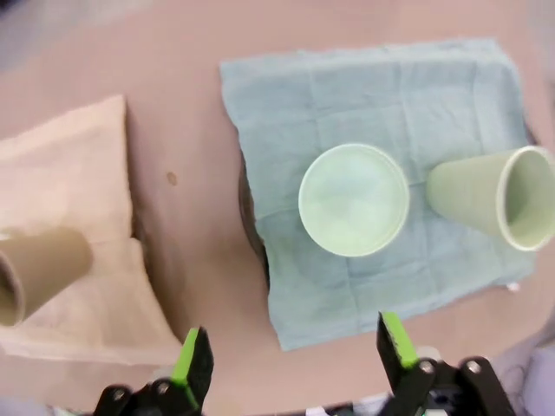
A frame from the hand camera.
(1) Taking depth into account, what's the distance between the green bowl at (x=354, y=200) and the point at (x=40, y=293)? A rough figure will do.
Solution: 33 centimeters
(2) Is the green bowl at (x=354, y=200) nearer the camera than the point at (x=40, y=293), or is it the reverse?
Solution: the point at (x=40, y=293)
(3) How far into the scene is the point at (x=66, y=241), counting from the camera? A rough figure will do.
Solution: 28 centimeters
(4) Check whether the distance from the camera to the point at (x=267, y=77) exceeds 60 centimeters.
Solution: nope
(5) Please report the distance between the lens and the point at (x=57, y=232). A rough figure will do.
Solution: 29 centimeters
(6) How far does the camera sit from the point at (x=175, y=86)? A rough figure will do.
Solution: 34 centimeters
